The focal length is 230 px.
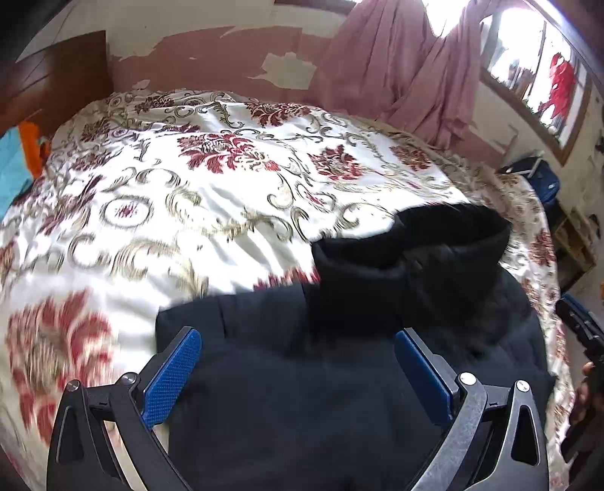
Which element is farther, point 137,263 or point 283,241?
point 283,241

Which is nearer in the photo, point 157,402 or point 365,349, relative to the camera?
point 157,402

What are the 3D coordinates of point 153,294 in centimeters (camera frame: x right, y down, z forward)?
(-13.7, 3.0, 18.7)

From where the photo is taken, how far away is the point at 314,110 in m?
0.588

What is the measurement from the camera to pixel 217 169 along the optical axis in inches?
11.93

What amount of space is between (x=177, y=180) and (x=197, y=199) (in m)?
0.048

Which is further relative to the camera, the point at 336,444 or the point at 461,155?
the point at 461,155

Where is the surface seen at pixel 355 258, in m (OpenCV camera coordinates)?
(0.052, -0.004, 0.208)

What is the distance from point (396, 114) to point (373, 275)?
87.2 centimetres

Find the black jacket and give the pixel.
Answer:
(340,378)

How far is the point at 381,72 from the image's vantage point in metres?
0.611

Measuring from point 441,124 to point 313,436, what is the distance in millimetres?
1070

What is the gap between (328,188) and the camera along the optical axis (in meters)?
0.411

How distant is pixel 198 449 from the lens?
0.106 metres

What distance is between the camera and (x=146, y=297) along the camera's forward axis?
0.182m

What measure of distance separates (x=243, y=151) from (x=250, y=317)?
11.10 inches

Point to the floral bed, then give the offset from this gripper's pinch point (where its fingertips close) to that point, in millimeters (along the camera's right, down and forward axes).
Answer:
(189, 181), offset (-149, -145, 147)

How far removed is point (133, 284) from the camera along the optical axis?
18.0 cm

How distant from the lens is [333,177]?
0.484 metres
